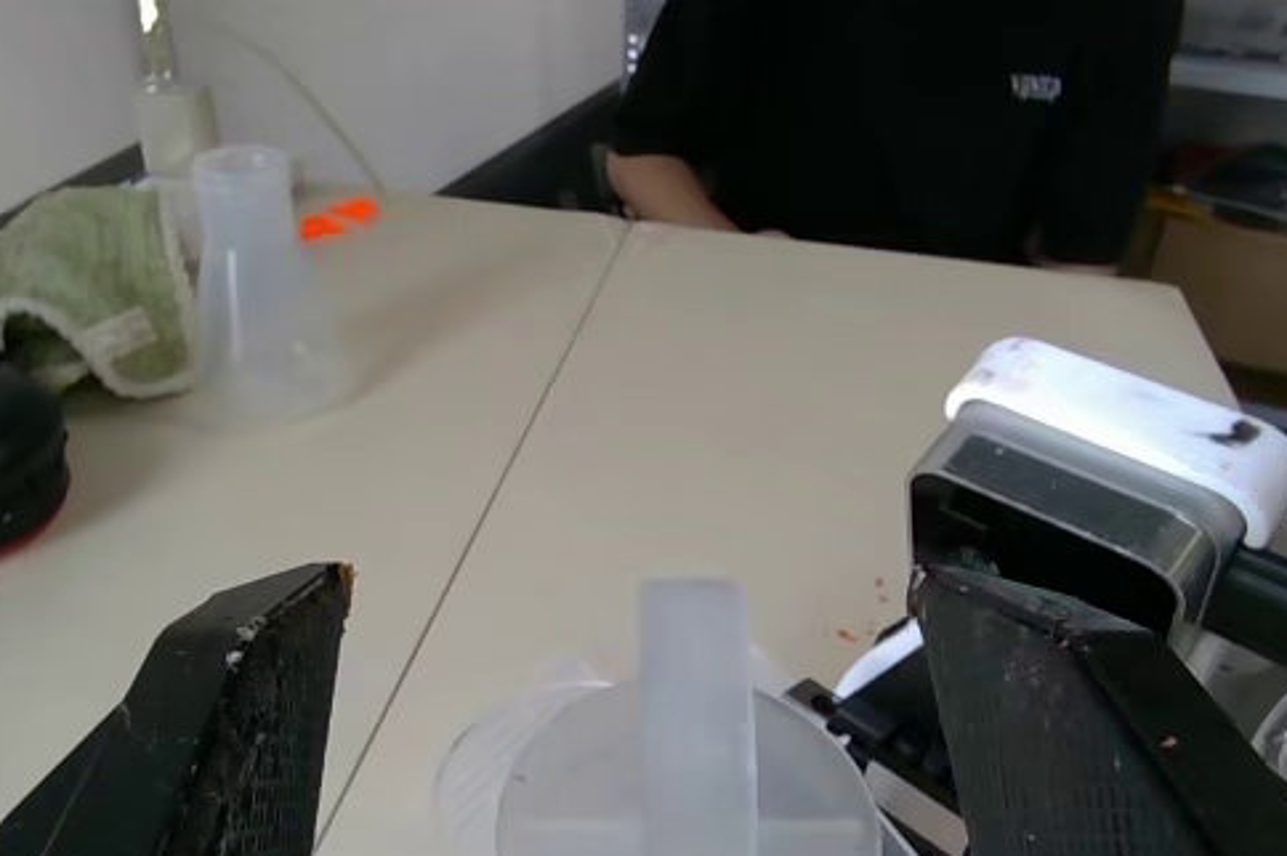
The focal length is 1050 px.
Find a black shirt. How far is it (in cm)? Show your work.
Position in the image: (921, 59)
Endpoints: (655, 21), (1167, 82)
Size in pixels = sqrt((1167 - 655)**2 + (82 - 21)**2) = 516 px
Actual size ~ 47.5 cm
Distance = focal length * actual size / size in pixels = 1050 * 47.5 / 516 = 96.7 cm
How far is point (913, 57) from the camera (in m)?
0.955
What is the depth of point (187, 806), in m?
0.064
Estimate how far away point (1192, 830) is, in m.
0.063
